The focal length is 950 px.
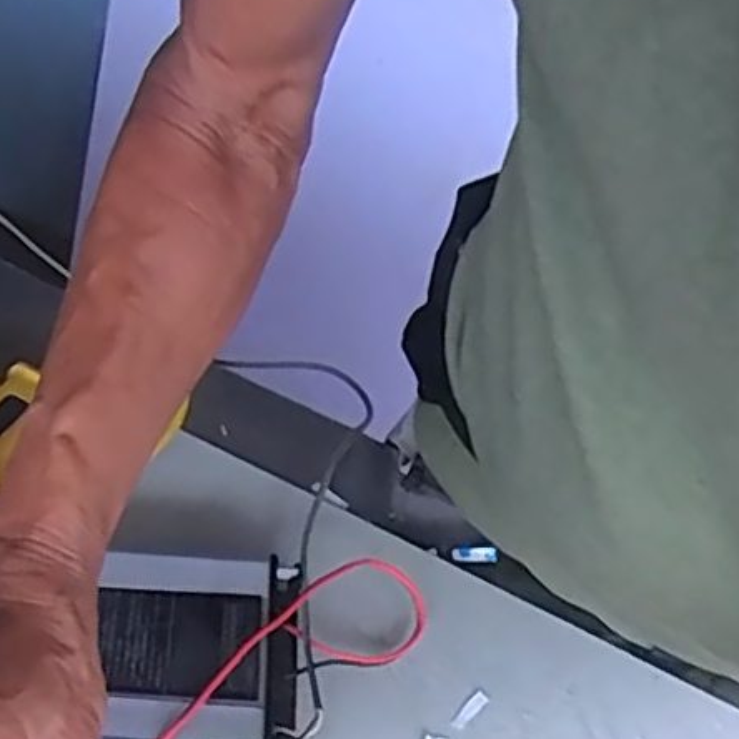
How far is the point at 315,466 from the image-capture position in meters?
0.583

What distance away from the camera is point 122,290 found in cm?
37.3

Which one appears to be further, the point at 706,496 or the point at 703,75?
the point at 706,496

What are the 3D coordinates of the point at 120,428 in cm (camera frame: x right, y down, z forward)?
(-9.6, 2.3, 35.7)

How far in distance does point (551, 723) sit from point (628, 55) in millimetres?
350

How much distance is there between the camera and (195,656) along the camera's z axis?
0.436 meters

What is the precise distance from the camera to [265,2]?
1.124 feet

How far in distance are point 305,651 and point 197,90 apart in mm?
271

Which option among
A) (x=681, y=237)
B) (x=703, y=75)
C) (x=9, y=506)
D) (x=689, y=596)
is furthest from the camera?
(x=689, y=596)

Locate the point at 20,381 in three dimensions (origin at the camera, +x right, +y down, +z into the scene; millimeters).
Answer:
(-203, 7, 536)

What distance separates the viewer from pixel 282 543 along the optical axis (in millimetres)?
532

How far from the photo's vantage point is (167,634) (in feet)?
1.452

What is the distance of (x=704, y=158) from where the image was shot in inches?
10.46

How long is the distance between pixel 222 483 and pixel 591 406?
267 millimetres

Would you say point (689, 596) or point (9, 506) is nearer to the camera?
point (9, 506)

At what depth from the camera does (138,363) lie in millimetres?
371

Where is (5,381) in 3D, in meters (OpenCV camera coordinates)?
(-0.211, 0.007, 0.531)

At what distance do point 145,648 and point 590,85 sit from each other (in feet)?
1.003

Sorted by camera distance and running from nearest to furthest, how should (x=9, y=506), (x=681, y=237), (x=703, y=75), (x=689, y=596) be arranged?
(x=703, y=75), (x=681, y=237), (x=9, y=506), (x=689, y=596)

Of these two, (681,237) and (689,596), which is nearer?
(681,237)

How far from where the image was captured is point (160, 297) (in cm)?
38.1

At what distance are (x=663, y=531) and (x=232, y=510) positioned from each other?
264 mm
